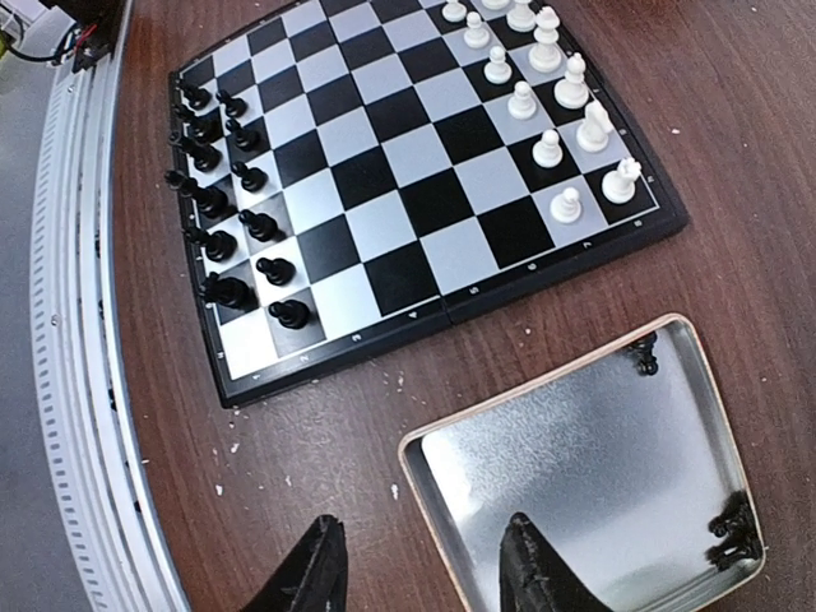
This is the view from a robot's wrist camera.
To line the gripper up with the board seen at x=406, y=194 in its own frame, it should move 1 centimetre to the left and 5 centimetres up.
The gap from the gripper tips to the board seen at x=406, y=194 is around 18 centimetres.
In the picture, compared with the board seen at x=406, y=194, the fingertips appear lower.
